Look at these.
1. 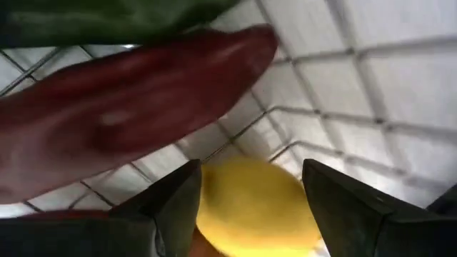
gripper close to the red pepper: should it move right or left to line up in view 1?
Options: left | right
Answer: left
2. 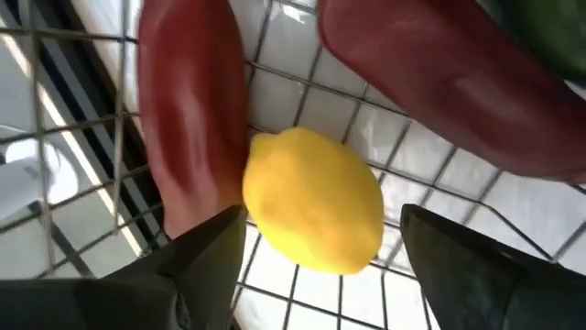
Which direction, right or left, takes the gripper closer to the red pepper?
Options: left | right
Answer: left
